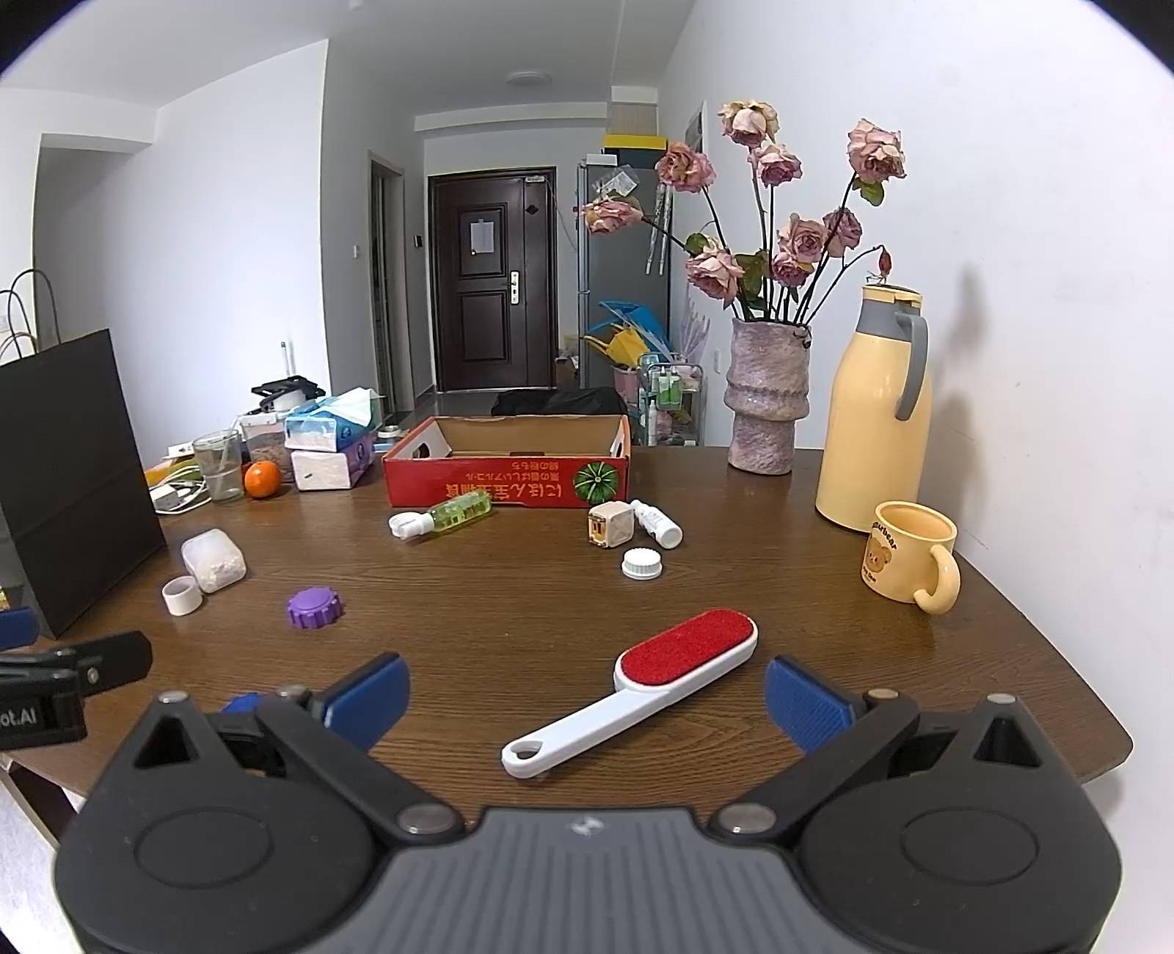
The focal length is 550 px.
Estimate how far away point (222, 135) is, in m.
2.071
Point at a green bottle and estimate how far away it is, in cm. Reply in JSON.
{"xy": [450, 514], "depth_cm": 66.4}
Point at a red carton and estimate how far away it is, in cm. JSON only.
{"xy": [596, 442], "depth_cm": 92.1}
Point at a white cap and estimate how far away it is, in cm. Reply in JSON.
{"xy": [405, 525], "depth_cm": 63.3}
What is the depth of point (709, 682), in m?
0.410
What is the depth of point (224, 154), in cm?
213.3
